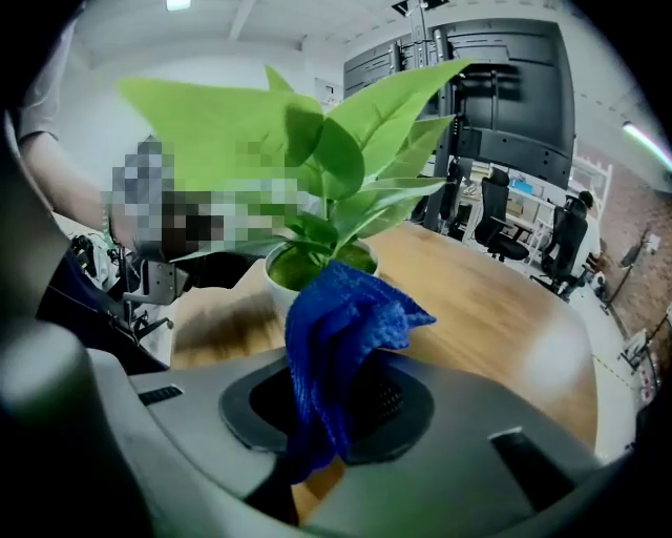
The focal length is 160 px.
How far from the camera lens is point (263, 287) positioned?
234 mm

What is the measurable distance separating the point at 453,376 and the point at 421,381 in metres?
0.018

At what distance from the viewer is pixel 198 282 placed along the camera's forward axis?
0.504 feet

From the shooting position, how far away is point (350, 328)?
0.250ft

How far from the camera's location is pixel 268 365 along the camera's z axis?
6.9 centimetres

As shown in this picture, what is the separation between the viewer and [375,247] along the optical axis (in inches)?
13.18

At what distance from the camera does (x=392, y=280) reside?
0.245m

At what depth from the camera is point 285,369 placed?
69 mm

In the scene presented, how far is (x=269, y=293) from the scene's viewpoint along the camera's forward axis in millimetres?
223

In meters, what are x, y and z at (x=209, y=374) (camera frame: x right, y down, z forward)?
(-0.057, 0.049, 0.053)

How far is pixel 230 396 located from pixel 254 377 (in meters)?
0.015

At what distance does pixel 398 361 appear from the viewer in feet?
0.244

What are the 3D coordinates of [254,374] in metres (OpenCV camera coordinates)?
(-0.037, 0.049, 0.060)

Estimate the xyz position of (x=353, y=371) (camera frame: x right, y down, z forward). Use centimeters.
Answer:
(0.9, 5.2, 7.1)

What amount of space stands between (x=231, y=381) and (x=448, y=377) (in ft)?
0.321
